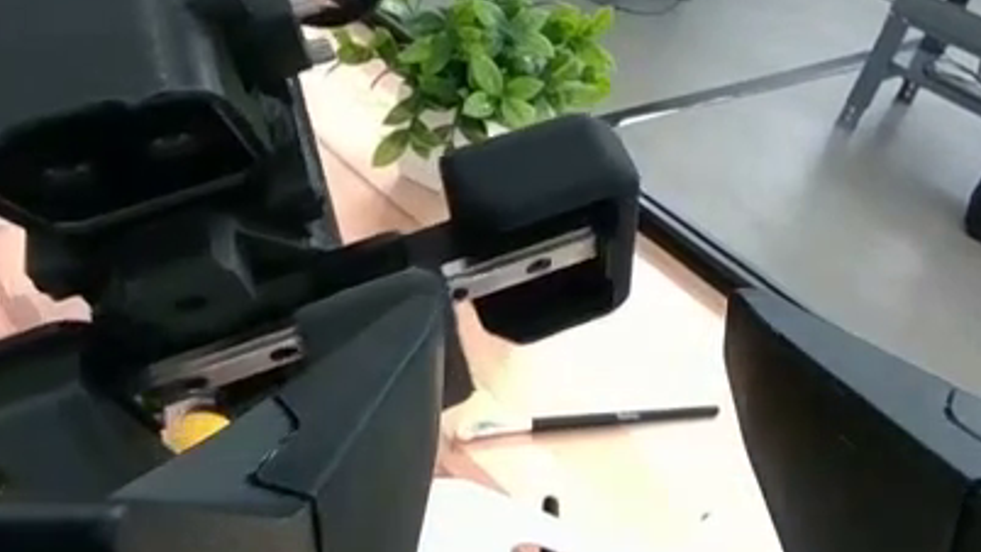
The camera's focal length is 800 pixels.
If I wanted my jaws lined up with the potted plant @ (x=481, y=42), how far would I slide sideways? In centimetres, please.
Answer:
left by 3.7cm
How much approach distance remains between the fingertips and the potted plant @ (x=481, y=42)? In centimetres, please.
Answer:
about 33.7cm
